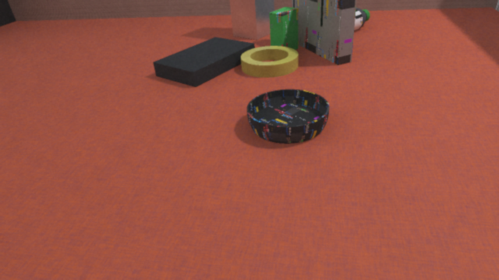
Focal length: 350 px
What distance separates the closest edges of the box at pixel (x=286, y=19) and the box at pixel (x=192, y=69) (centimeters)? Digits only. 4
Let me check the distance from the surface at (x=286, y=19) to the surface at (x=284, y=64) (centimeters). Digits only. 13
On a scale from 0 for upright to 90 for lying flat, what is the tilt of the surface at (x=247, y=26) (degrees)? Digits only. 0
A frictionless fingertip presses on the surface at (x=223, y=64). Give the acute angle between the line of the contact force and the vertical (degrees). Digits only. 90
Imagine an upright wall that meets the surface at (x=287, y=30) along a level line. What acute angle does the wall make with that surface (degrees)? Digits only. 0
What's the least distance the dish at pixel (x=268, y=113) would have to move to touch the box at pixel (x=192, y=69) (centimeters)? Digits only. 16
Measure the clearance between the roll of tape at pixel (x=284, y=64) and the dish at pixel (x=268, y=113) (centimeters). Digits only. 12
